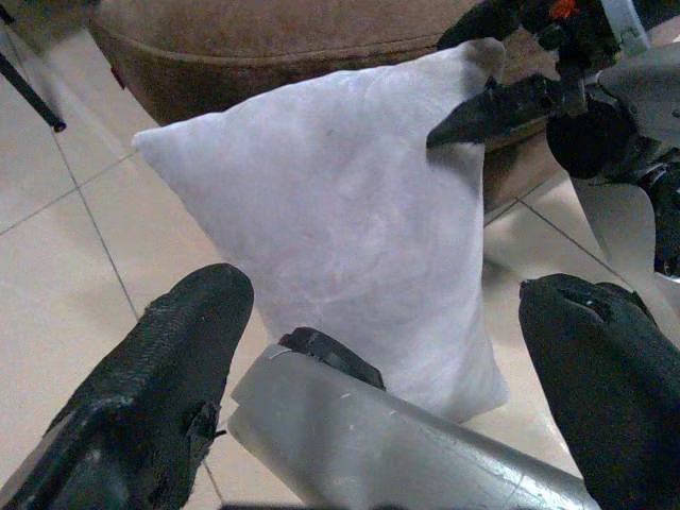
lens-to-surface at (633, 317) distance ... 74 millimeters.
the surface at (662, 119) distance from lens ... 305 millimeters.
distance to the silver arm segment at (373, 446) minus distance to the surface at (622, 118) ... -143 millimeters.
